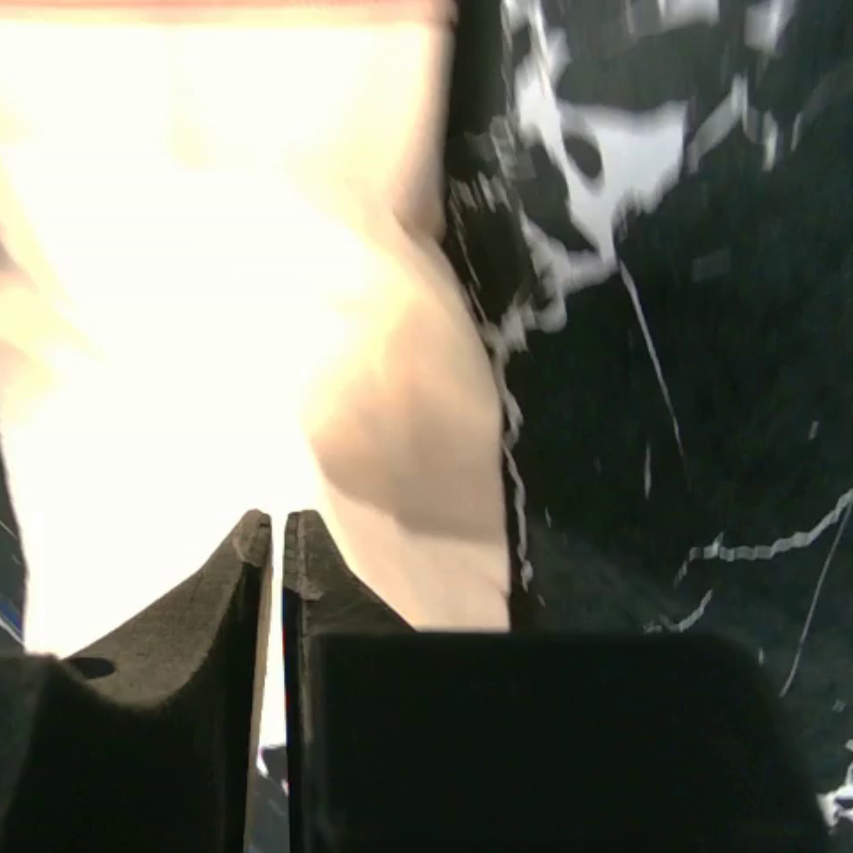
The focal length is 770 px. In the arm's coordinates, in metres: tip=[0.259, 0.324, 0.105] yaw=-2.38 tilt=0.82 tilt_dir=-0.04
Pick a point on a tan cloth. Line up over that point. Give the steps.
Tan cloth: pixel (322, 377)
Going straight down, the gripper lands at: (348, 485)
Error right in the picture ≈ -0.008 m
Error up in the picture ≈ 0.022 m
Picture right, in the arm's axes = (cos(yaw), sin(yaw)) = (cos(-2.38), sin(-2.38)) = (-0.724, -0.690)
Picture up, in the arm's axes = (-sin(yaw), cos(yaw)) = (0.690, -0.724)
Move = error right · picture right + error up · picture up = -0.008 · (-0.724, -0.690) + 0.022 · (0.690, -0.724) = (0.021, -0.010) m
New position = tip + move = (0.259, 0.324) + (0.021, -0.010) = (0.280, 0.314) m
Distance to move = √(0.021² + (-0.010)²) = 0.023 m
Already lined up (within 0.02 m)? 0.023 ≥ 0.02, so no
